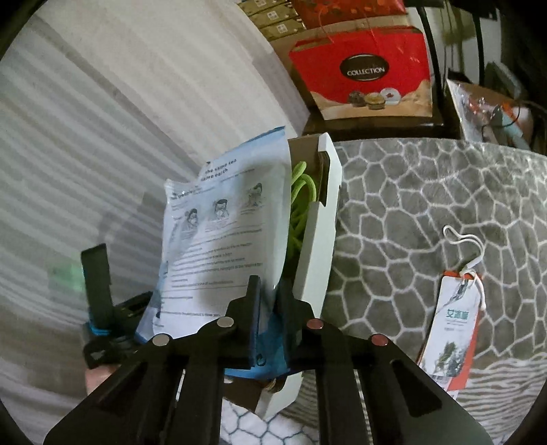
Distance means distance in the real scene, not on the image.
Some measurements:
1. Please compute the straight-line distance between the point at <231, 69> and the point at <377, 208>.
37.4 cm
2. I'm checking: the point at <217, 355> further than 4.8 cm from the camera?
yes
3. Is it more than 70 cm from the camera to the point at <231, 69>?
no
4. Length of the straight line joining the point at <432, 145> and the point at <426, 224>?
10.4 cm
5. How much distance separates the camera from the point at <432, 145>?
17.8 cm
